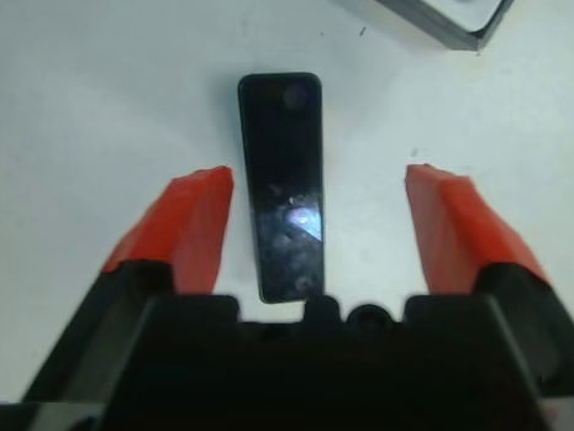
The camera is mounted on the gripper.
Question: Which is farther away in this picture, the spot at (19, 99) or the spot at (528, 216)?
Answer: The spot at (528, 216)

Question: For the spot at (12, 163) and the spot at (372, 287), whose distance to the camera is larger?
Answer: The spot at (372, 287)

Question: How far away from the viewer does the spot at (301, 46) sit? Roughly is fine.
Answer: Around 0.13 metres

